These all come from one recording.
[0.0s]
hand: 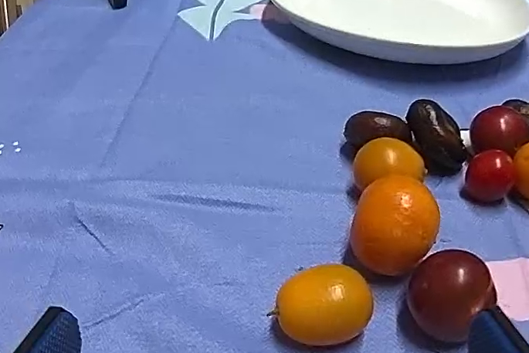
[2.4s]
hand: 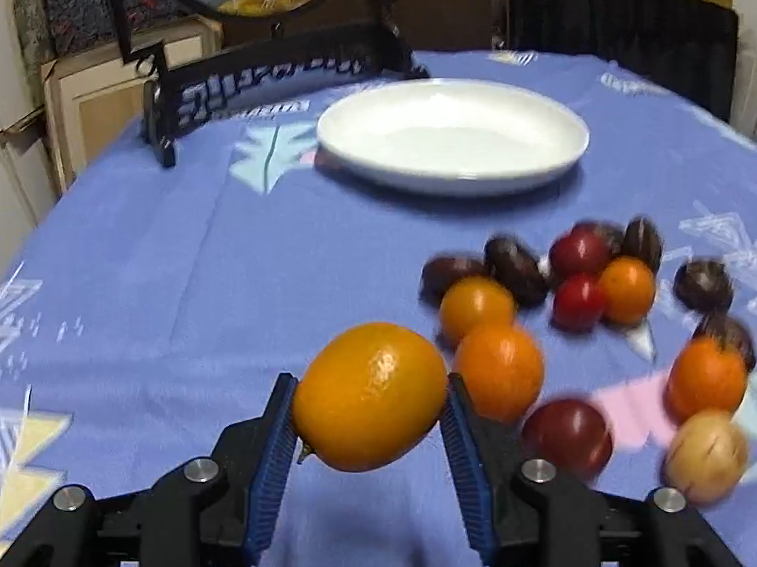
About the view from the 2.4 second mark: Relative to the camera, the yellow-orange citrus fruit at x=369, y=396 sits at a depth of 0.10 meters.
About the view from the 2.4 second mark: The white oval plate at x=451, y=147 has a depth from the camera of 0.42 meters.
